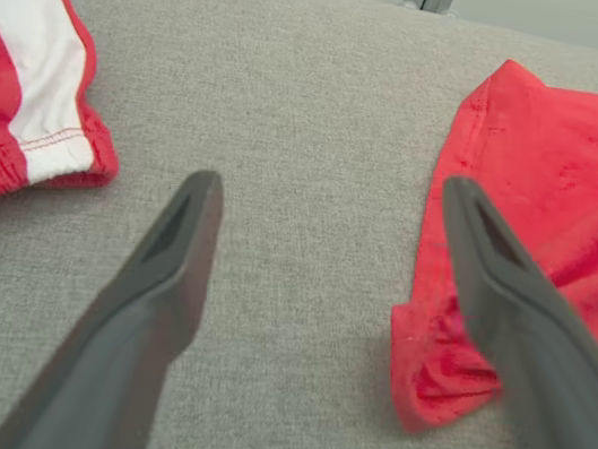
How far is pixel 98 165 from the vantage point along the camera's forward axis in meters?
0.20

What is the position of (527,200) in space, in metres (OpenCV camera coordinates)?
(0.107, -0.011, 0.255)

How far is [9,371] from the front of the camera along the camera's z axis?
17.0 cm

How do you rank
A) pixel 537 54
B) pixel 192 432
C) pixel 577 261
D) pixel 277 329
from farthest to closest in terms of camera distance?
pixel 537 54
pixel 577 261
pixel 277 329
pixel 192 432

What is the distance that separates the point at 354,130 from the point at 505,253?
20.2 centimetres

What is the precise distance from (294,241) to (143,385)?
0.15m

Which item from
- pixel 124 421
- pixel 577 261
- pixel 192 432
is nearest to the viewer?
pixel 124 421

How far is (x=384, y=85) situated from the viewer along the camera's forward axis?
1.052ft

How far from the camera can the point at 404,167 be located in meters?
0.27

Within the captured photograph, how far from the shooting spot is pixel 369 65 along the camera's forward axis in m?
0.33

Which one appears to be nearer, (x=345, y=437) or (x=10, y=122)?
(x=345, y=437)

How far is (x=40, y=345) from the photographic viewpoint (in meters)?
0.18

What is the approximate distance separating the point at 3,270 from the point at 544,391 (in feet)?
0.58

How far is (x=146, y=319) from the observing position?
73mm

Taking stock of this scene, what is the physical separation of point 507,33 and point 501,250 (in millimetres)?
433

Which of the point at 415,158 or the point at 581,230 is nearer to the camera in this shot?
the point at 581,230

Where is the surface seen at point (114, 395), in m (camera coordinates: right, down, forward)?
(-0.021, 0.020, 0.067)

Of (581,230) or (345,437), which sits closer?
(345,437)

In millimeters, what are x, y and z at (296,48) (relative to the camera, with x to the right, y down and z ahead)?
(-1, -108, 328)

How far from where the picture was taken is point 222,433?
17.4cm

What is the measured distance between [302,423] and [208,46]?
21.2cm

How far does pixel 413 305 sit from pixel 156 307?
0.454 ft

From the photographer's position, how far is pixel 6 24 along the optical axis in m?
0.23
